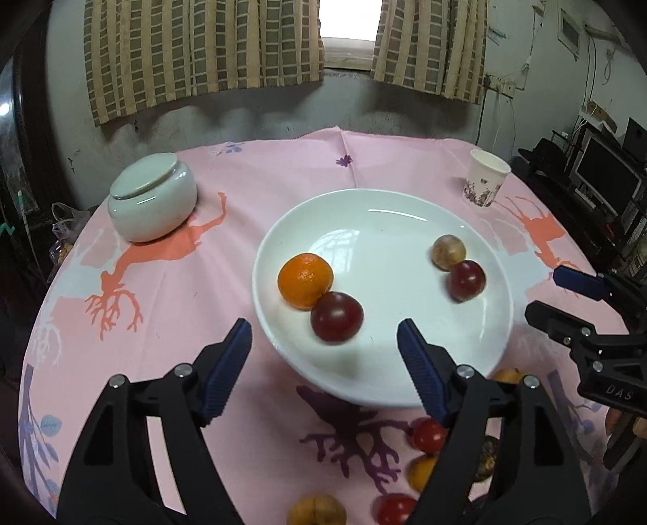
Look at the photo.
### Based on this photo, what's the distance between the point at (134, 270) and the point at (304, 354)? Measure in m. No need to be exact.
0.23

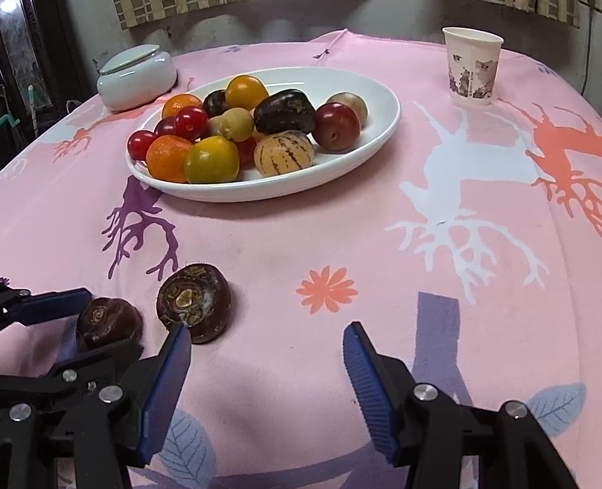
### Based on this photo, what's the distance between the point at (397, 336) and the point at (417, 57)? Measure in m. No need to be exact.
0.44

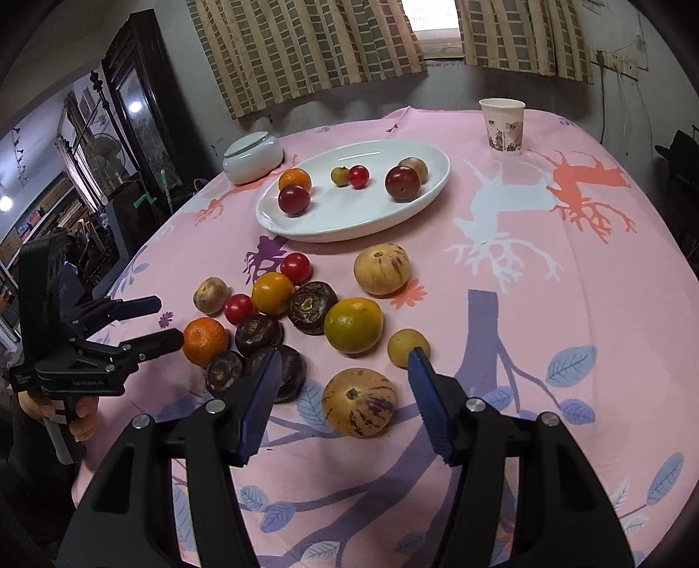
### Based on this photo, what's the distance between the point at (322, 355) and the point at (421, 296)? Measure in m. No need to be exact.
0.09

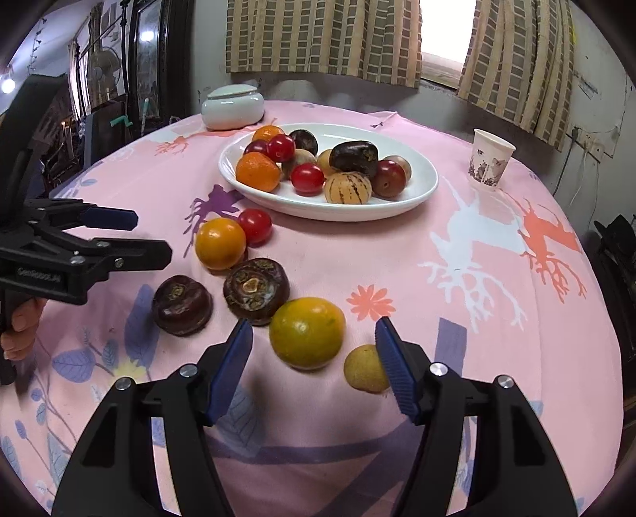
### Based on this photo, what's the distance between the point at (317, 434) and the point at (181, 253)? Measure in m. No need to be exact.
0.17

